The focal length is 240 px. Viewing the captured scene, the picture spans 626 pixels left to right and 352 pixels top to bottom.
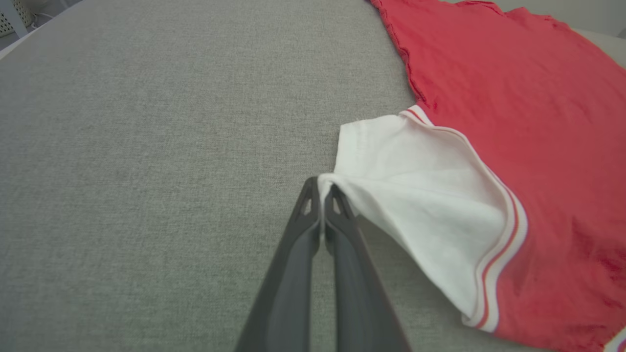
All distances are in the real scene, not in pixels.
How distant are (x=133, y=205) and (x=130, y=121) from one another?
7.0cm

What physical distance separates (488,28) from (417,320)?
0.351 meters

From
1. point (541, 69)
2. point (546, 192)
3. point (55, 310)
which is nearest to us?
point (55, 310)

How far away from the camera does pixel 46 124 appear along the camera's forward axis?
16.4cm

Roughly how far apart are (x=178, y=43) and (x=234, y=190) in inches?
6.90

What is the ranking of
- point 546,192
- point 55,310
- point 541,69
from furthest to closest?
1. point 541,69
2. point 546,192
3. point 55,310

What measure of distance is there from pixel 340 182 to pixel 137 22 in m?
0.301

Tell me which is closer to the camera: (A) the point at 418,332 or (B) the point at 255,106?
(A) the point at 418,332

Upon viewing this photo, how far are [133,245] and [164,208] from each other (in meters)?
0.025

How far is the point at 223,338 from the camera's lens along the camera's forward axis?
11.4 cm

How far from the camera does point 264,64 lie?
0.703 feet

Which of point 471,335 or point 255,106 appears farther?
point 255,106

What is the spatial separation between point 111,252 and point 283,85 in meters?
0.162

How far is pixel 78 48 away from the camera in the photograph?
0.721 feet

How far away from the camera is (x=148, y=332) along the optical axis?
0.111 meters

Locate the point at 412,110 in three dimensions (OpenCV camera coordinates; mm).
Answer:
(77, -44, 186)

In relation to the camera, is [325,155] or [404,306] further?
[325,155]

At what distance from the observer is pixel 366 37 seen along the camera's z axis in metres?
0.254

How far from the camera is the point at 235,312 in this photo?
0.389ft

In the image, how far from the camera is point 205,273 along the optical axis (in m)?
0.125

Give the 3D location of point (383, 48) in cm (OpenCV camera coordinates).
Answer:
(7.2, -12.2, 24.4)

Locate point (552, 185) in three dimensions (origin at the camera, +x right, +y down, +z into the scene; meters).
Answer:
(0.170, 0.013, 0.163)

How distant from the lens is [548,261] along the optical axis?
135 millimetres
